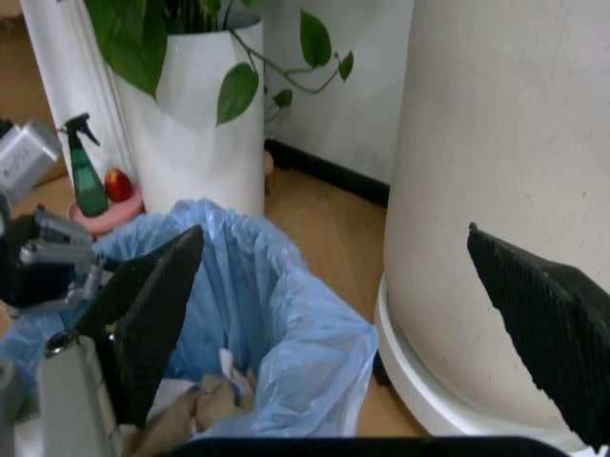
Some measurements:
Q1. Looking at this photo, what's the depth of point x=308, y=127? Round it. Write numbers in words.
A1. one hundred ten centimetres

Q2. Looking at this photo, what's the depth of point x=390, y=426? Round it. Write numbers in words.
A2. fifty-three centimetres

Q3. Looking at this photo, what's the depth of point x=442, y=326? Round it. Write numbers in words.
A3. thirty-nine centimetres

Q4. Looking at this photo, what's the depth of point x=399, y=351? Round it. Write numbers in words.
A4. forty-nine centimetres

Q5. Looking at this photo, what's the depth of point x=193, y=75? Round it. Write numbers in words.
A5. sixty-three centimetres

